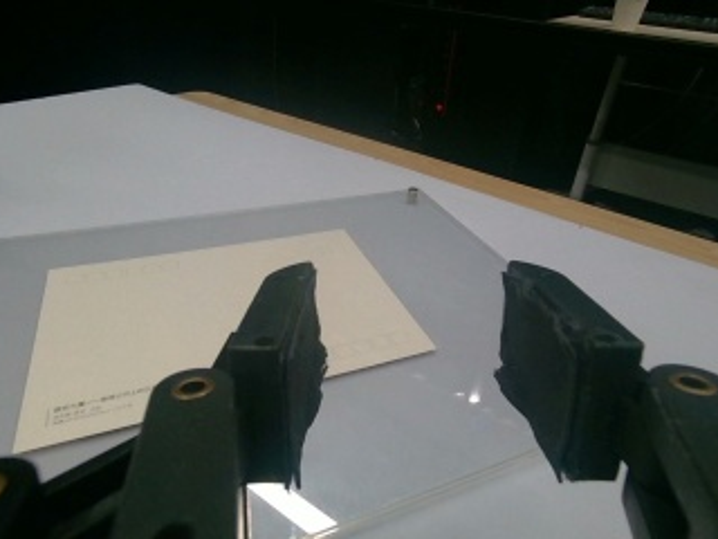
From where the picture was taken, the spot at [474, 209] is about 0.40 metres away.
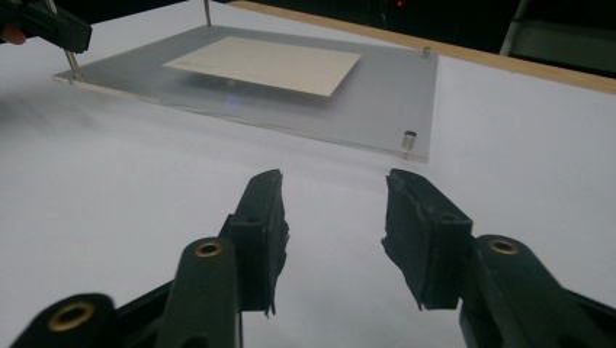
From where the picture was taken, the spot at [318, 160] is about 0.24 metres away.
